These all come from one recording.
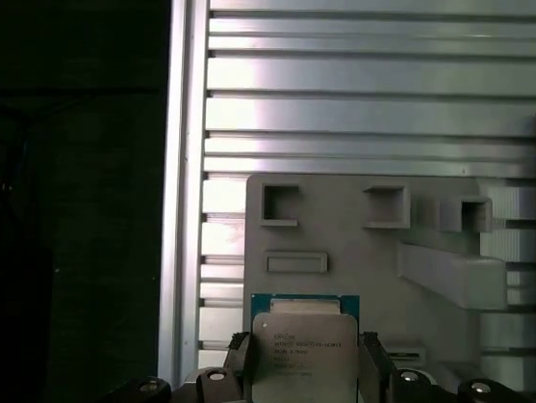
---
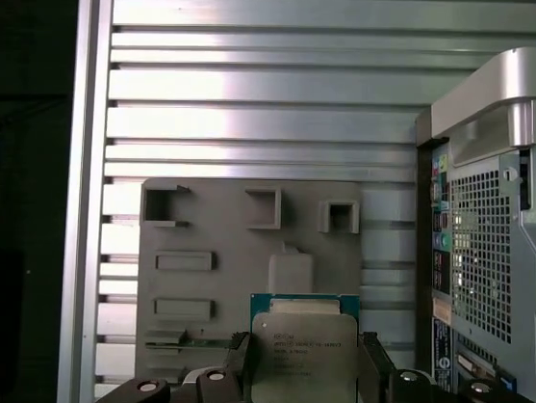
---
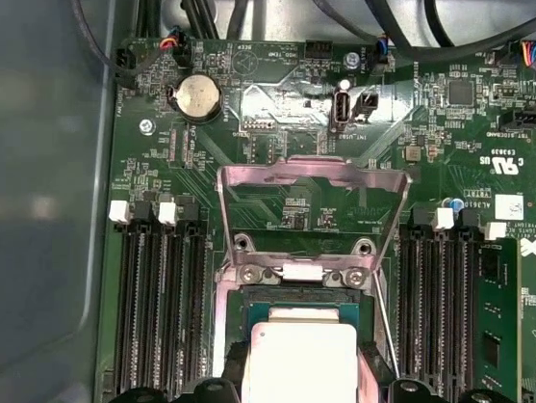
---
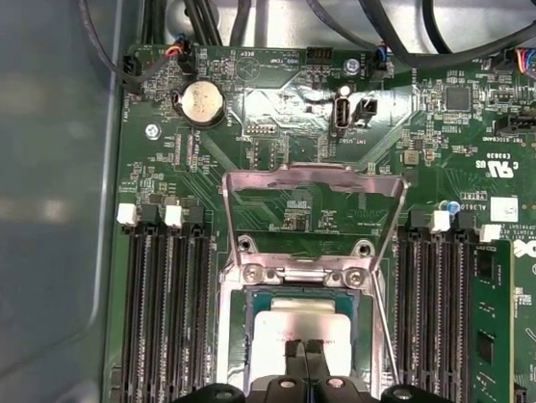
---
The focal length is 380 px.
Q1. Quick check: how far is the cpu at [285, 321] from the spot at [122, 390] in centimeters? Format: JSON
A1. {"result_cm": 8.2}

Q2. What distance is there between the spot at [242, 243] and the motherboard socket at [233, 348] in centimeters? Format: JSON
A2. {"result_cm": 4.8}

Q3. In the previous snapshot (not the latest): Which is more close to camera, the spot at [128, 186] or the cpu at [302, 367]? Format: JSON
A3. {"result": "cpu at [302, 367]"}

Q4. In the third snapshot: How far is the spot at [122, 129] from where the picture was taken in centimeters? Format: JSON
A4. {"result_cm": 18.1}

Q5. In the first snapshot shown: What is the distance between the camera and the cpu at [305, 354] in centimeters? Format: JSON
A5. {"result_cm": 15.4}

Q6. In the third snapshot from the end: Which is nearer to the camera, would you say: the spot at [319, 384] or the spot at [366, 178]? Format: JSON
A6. {"result": "spot at [319, 384]"}

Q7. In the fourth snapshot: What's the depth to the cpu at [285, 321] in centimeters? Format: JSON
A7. {"result_cm": 16.9}

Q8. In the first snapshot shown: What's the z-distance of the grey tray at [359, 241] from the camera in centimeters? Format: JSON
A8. {"result_cm": 34.9}

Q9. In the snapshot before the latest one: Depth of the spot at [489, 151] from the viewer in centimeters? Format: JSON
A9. {"result_cm": 17.4}

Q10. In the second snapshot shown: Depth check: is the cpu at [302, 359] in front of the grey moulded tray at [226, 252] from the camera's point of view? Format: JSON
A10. {"result": true}

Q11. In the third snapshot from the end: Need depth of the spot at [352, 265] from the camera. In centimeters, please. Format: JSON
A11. {"result_cm": 37.2}

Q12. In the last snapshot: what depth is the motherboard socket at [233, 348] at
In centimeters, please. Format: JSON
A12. {"result_cm": 17.6}

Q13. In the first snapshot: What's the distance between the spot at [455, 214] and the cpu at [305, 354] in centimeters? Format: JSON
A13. {"result_cm": 21.6}

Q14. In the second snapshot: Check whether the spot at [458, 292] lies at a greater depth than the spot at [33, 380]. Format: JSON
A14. {"result": false}

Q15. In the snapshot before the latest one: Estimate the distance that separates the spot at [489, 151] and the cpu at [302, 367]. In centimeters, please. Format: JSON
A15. {"result_cm": 12.9}

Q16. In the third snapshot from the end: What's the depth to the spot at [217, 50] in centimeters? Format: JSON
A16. {"result_cm": 39.4}

